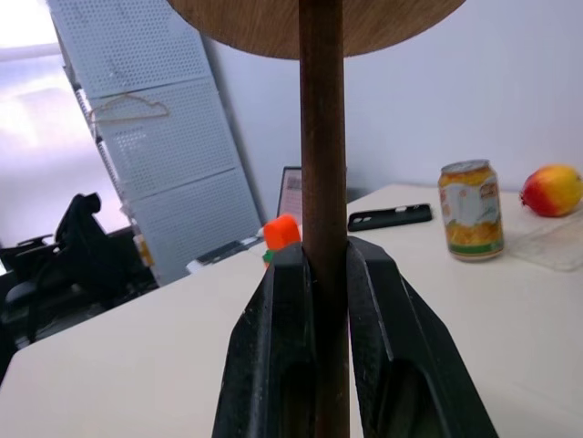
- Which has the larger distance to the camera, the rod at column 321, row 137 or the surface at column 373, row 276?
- The rod at column 321, row 137
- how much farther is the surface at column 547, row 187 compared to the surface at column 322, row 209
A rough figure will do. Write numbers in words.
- Three hundred eighty-seven millimetres
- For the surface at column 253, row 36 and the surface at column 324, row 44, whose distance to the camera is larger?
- The surface at column 253, row 36
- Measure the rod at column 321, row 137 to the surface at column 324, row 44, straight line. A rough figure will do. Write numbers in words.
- Twenty-six millimetres
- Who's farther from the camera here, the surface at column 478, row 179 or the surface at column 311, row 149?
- The surface at column 478, row 179
